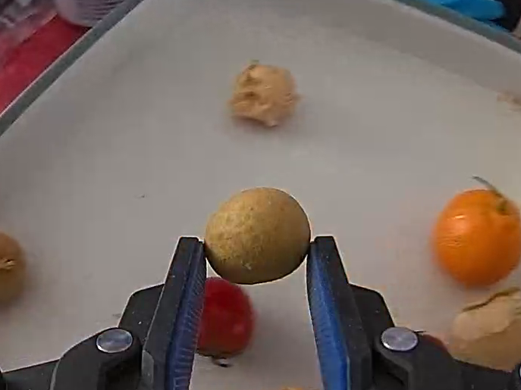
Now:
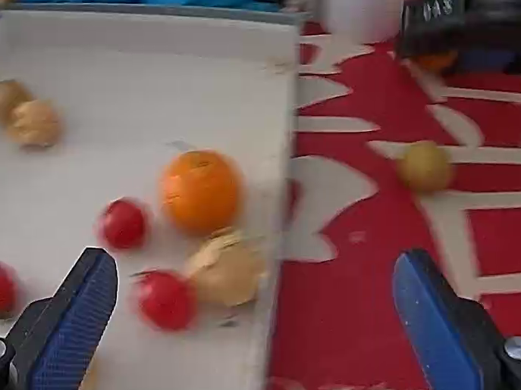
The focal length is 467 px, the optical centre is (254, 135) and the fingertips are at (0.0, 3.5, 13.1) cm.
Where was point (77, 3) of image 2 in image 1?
out of view
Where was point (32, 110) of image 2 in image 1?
[270, 77]
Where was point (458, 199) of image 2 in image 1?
out of view
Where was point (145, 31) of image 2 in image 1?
[394, 20]
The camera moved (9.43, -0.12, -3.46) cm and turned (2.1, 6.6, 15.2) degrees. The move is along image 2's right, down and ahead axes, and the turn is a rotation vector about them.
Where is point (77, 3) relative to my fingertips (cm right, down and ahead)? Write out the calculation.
In image 1: out of view, so can't triangulate
Depth ≈ 27.7 cm
Right of the camera ≈ -11.4 cm
Down from the camera ≈ -8.5 cm
From the fingertips = (right, down, depth) − fingertips = (-11.4, -8.5, 27.7) − (0.0, 3.5, 13.1) = (-11.4, -12.0, 14.6) cm
Would the fingertips close on that exact spot? no
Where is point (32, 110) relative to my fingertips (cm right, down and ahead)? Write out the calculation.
In image 1: (270, 77)
Lens distortion: too large to triangulate
Depth ≈ 22.0 cm
Right of the camera ≈ -11.4 cm
Down from the camera ≈ -1.3 cm
From the fingertips = (right, down, depth) − fingertips = (-11.4, -1.3, 22.0) − (0.0, 3.5, 13.1) = (-11.4, -4.8, 8.9) cm
Would the fingertips close on that exact spot? no
